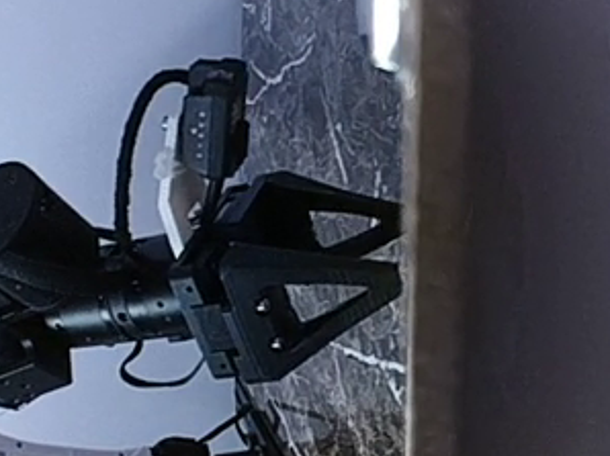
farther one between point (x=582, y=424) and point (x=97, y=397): Point (x=97, y=397).
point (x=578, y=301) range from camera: 0.264 m.
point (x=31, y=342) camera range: 0.378 m.
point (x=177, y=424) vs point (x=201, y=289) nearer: Point (x=201, y=289).
